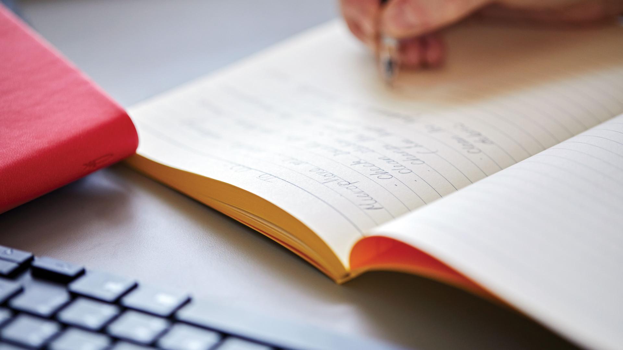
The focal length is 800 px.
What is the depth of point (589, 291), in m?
0.195
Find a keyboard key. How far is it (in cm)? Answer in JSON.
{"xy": [154, 301], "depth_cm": 20.6}
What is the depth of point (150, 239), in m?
0.241
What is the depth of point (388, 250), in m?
0.218
